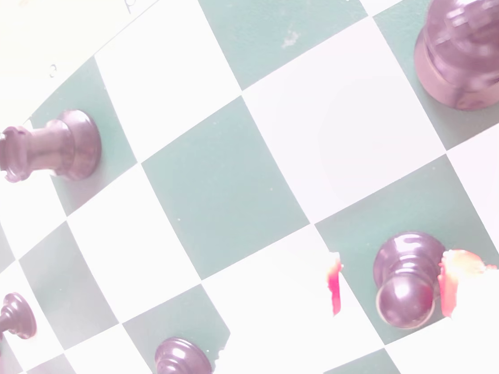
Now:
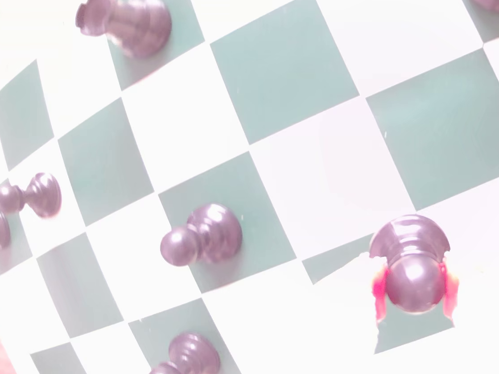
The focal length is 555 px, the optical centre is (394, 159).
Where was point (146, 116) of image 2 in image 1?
[94, 243]
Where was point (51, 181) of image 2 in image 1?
[22, 303]
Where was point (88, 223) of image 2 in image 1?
[66, 347]
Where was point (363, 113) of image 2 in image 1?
[313, 242]
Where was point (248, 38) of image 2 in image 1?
[179, 159]
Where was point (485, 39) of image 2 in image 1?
[447, 145]
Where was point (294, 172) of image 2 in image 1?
[251, 304]
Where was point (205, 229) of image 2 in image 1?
[172, 370]
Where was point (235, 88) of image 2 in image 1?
[175, 216]
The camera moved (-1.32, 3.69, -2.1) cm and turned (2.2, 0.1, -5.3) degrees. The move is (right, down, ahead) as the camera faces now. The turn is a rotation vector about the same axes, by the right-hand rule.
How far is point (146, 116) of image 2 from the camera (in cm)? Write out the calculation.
Same point in image 1: (94, 243)
Lens distortion: too large to triangulate
Estimated depth: about 16.3 cm
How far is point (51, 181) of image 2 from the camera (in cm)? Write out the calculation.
Same point in image 1: (22, 303)
Lens distortion: too large to triangulate
Estimated depth: about 16.6 cm
